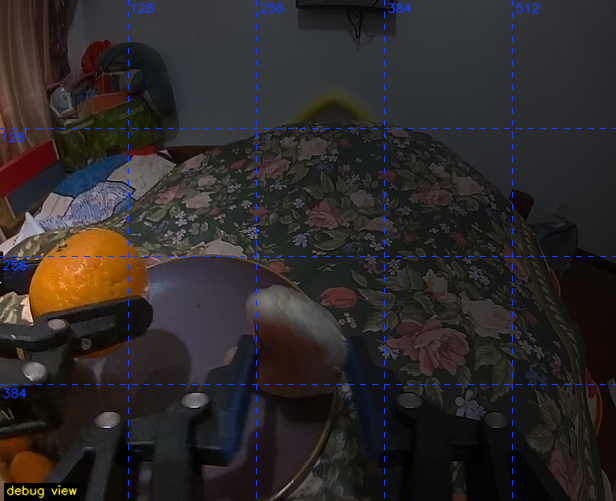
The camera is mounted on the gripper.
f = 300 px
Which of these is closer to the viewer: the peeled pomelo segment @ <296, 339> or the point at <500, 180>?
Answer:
the peeled pomelo segment @ <296, 339>
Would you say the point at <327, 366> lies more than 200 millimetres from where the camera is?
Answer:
no
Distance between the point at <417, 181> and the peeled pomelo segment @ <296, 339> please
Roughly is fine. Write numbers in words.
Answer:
three hundred ninety-one millimetres
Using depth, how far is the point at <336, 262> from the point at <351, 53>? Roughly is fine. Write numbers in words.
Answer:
one thousand one hundred eighty-eight millimetres
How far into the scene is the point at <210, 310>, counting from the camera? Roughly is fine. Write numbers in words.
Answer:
one hundred ninety-nine millimetres
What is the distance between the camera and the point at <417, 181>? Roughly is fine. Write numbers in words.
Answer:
four hundred twenty-eight millimetres
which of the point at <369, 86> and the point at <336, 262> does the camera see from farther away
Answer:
the point at <369, 86>
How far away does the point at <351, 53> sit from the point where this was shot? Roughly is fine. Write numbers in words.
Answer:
one thousand sixty-three millimetres
